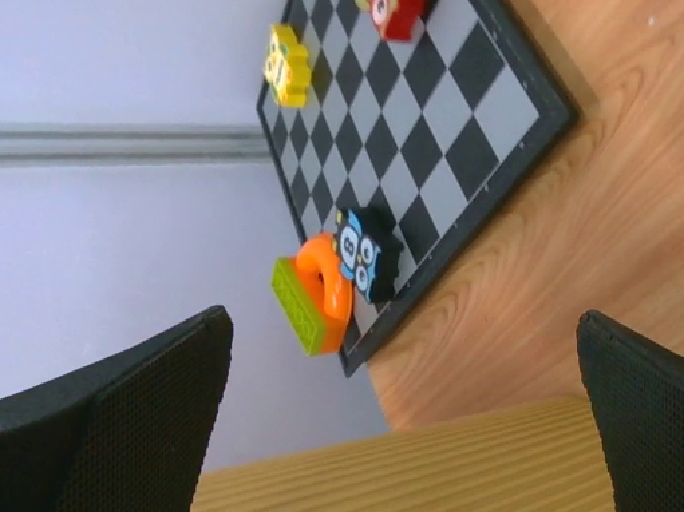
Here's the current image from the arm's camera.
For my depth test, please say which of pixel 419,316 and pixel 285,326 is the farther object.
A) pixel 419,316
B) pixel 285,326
B

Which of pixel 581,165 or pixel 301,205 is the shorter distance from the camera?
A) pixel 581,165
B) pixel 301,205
A

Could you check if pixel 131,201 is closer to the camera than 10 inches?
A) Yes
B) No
B

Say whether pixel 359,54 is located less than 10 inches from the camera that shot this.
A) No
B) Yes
A

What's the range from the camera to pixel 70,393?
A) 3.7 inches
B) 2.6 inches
A

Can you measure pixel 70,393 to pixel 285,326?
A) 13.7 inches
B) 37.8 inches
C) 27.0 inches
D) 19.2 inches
D

